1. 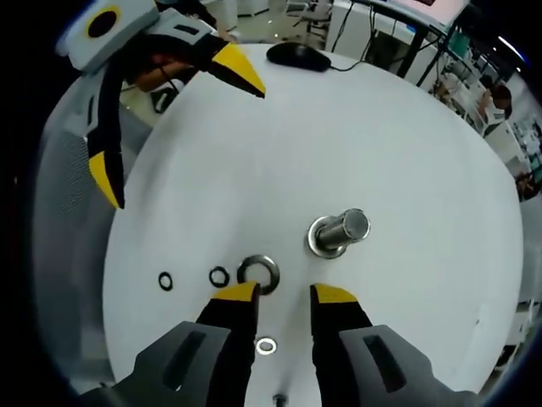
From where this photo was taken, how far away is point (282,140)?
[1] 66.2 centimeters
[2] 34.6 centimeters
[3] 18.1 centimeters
[3] 18.1 centimeters
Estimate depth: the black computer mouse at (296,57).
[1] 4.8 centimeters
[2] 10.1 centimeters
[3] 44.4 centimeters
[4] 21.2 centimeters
[4] 21.2 centimeters
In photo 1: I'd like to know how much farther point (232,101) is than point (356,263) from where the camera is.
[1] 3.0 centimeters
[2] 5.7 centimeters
[2] 5.7 centimeters
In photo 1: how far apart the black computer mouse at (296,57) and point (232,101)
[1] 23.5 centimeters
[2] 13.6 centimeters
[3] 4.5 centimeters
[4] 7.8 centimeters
[2] 13.6 centimeters
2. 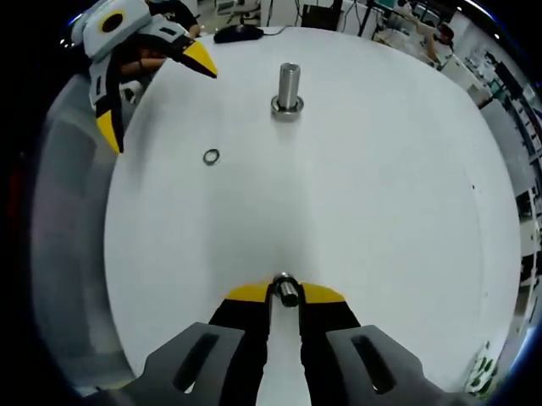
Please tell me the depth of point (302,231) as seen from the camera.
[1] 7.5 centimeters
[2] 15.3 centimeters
[2] 15.3 centimeters
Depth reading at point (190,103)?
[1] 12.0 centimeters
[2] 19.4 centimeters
[2] 19.4 centimeters
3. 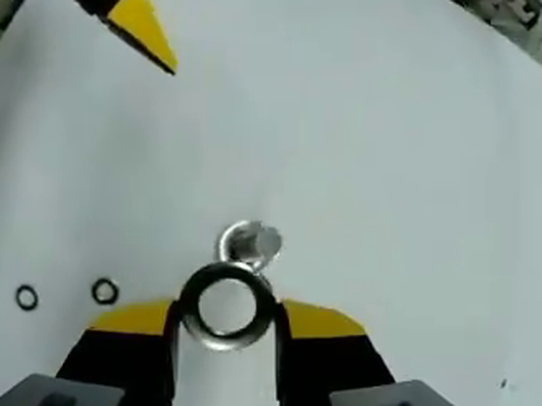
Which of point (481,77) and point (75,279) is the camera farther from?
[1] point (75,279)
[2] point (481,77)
[2] point (481,77)
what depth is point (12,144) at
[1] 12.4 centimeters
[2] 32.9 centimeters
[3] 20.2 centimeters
[3] 20.2 centimeters
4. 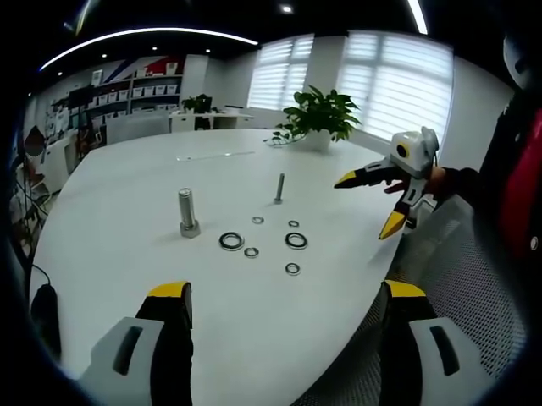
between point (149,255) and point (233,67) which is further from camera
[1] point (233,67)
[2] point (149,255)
[1] point (233,67)
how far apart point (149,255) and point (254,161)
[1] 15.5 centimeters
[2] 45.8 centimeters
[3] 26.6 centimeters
[2] 45.8 centimeters
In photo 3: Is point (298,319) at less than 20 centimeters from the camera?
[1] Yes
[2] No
[1] Yes
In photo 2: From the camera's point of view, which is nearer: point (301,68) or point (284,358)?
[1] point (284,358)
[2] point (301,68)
[1] point (284,358)
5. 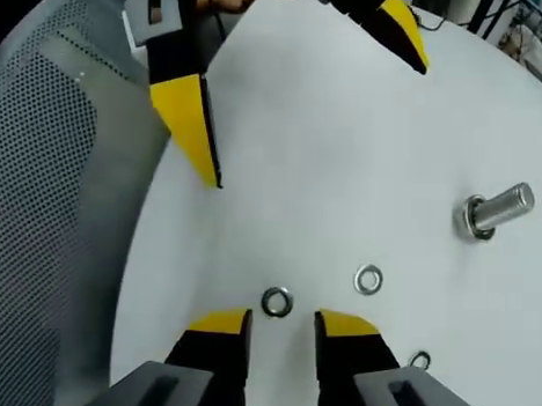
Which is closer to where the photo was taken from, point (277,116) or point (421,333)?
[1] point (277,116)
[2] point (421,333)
[2] point (421,333)
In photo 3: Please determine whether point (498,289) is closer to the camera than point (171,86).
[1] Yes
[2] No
[2] No
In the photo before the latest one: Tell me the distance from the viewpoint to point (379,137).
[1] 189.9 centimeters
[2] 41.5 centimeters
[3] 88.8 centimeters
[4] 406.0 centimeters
[1] 189.9 centimeters
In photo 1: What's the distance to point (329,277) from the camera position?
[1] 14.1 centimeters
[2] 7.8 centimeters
[1] 14.1 centimeters
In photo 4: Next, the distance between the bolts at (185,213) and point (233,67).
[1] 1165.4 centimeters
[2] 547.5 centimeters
[2] 547.5 centimeters
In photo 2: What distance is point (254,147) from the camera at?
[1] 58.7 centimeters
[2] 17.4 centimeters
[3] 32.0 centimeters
[2] 17.4 centimeters
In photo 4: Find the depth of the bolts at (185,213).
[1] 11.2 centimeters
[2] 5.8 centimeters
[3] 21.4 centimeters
[3] 21.4 centimeters
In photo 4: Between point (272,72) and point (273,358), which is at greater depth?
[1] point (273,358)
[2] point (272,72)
[2] point (272,72)
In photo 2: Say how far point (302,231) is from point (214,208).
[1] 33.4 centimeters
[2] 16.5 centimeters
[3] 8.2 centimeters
[3] 8.2 centimeters
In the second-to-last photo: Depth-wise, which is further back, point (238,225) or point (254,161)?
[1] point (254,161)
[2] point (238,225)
[1] point (254,161)
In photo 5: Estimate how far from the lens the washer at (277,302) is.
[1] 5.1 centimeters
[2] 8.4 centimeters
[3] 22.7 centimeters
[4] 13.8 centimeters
[4] 13.8 centimeters
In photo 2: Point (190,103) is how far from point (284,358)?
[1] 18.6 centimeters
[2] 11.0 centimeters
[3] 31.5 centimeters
[3] 31.5 centimeters
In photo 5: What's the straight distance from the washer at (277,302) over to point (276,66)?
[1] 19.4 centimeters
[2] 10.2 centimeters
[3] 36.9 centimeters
[1] 19.4 centimeters
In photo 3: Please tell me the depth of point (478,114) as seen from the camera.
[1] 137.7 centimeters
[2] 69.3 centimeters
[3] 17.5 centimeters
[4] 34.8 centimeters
[4] 34.8 centimeters
